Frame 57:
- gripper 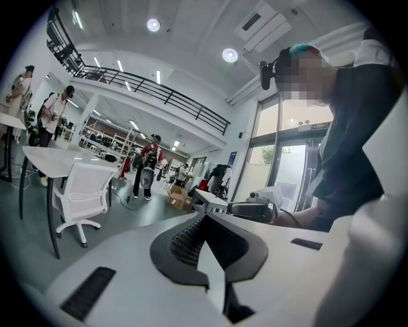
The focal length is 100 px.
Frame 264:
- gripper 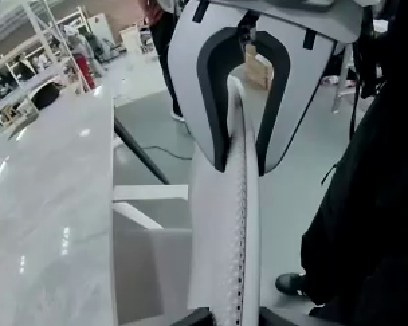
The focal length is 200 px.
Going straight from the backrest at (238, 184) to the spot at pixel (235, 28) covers 0.10 meters.
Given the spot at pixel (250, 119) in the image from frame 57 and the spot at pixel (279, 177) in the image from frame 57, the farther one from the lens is the spot at pixel (250, 119) in the image from frame 57.
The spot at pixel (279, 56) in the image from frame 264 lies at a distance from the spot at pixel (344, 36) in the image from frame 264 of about 0.04 meters.
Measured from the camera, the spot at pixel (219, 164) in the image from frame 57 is 2.92 meters away.
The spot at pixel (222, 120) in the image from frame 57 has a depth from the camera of 3.98 meters.
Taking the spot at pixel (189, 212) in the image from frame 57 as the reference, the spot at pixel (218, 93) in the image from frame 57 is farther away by 1.39 meters.
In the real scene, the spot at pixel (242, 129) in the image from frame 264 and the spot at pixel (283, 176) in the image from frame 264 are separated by 1.20 meters, point to point.
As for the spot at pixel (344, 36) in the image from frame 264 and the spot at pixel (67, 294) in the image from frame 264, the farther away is the spot at pixel (67, 294) in the image from frame 264.
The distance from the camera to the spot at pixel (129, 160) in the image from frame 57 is 3.51 meters.
